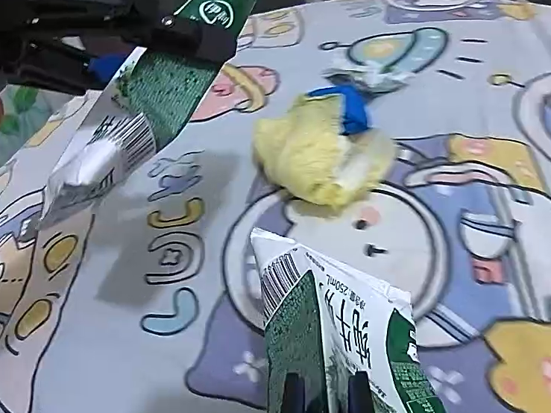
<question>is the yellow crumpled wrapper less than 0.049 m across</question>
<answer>no</answer>
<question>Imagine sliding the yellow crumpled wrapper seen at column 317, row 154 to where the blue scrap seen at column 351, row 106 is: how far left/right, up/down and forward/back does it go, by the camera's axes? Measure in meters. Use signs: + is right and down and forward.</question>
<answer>(0.027, -0.046, 0.019)</answer>
